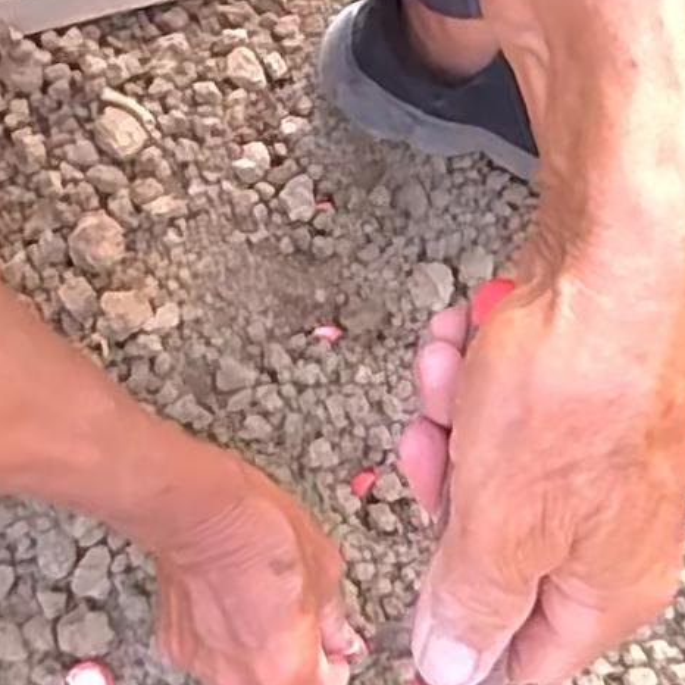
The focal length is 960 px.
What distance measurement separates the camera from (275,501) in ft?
1.481

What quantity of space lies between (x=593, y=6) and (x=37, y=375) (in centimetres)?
24.0

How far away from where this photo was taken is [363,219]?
0.582 m

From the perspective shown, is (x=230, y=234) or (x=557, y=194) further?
(x=230, y=234)

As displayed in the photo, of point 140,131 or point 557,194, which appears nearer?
point 557,194

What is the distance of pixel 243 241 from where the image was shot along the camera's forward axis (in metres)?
0.581

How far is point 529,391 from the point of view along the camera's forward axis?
20.6 centimetres

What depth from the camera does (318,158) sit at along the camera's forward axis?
591mm

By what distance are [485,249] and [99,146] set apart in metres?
0.244

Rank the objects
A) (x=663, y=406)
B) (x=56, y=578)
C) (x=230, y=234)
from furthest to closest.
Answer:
(x=230, y=234), (x=56, y=578), (x=663, y=406)

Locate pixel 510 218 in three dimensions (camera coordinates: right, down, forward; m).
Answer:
(0.102, -0.077, 0.578)

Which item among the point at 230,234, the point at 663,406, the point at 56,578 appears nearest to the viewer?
the point at 663,406

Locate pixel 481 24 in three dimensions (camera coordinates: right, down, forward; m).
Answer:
(0.068, -0.156, 0.456)

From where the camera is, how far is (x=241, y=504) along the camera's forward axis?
0.442m

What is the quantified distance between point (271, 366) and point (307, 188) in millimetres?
112

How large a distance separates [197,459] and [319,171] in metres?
0.233

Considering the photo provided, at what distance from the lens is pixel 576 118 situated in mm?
209

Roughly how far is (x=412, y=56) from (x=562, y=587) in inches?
13.84

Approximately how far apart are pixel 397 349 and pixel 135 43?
263 millimetres

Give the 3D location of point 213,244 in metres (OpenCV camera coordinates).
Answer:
(-0.077, -0.060, 0.579)

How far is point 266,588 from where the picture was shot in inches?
17.40

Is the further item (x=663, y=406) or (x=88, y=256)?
(x=88, y=256)

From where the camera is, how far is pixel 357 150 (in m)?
0.593
